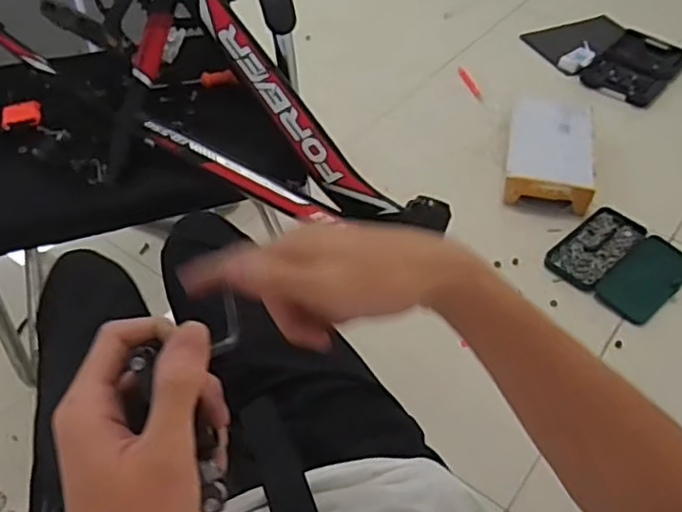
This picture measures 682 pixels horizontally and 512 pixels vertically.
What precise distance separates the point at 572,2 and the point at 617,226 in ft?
3.230

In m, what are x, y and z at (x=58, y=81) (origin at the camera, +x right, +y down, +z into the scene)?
(-0.452, -0.278, 1.033)

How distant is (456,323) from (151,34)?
0.708m

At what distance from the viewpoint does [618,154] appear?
170.9 cm

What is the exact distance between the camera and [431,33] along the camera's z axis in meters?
2.074

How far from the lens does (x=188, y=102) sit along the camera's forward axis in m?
1.010

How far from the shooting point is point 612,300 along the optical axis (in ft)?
4.375

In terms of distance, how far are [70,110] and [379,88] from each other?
1173 millimetres

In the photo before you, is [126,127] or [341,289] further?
[126,127]

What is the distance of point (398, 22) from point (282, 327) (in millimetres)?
1971

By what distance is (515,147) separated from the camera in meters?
1.648

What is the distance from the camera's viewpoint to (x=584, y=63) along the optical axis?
1.888 m

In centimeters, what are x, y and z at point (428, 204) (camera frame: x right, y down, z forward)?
(12.2, -7.2, 90.6)

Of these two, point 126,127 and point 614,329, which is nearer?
point 126,127

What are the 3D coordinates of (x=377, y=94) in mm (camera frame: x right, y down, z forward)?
(110, -493, 2001)

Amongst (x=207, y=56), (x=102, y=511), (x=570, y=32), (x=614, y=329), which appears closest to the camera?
(x=102, y=511)

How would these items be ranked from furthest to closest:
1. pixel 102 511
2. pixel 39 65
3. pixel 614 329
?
pixel 614 329
pixel 39 65
pixel 102 511

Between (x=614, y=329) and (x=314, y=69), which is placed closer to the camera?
(x=614, y=329)

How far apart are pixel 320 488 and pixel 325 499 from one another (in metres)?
0.015

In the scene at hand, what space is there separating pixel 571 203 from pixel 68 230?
108.0 centimetres

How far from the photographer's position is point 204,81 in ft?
3.424

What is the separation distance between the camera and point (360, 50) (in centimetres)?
213.8

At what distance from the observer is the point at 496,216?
1.512 metres
